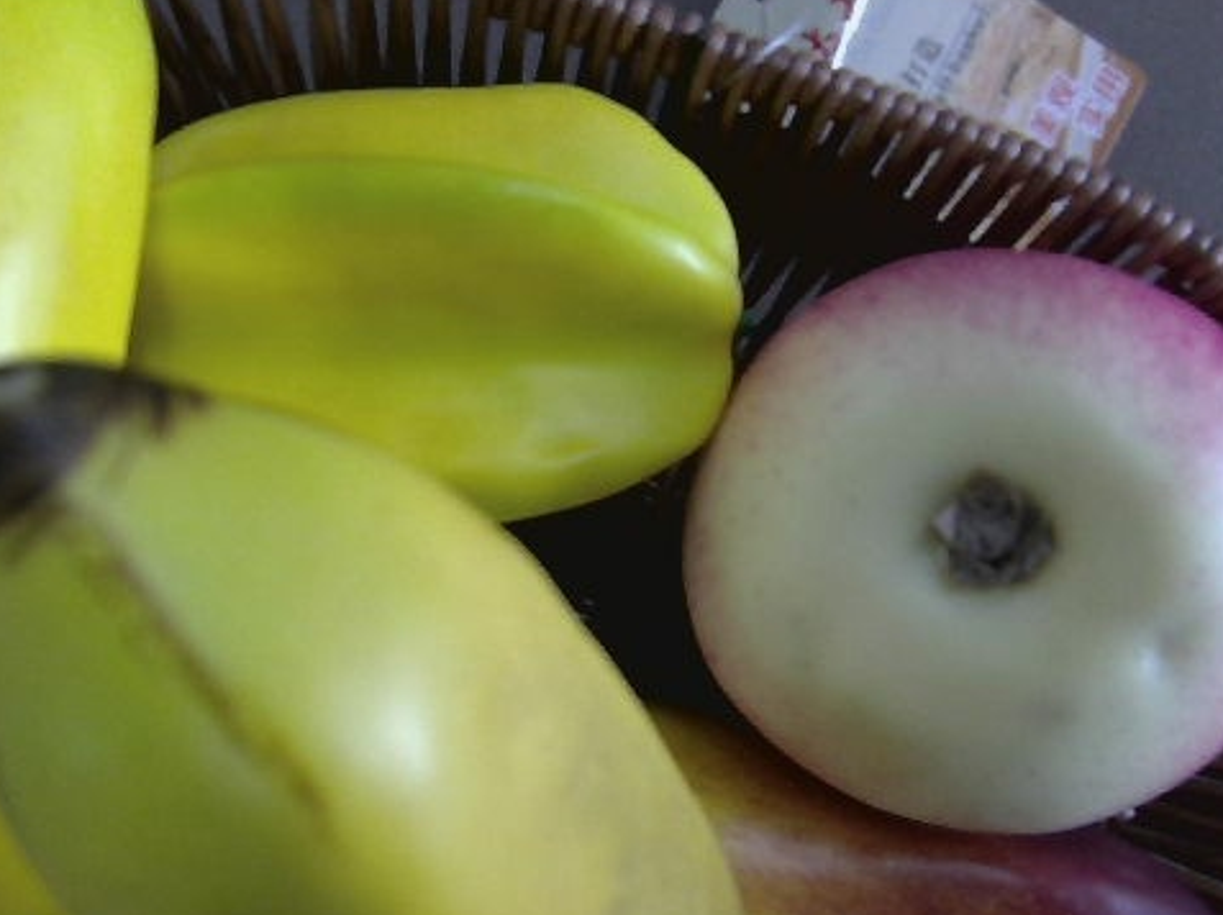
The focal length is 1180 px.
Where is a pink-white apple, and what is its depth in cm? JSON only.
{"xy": [993, 549], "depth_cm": 14.4}
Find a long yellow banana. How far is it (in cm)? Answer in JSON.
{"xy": [308, 736], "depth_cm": 8.7}
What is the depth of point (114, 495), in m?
0.089
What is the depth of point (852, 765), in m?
0.157
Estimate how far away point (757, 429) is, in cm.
15.8
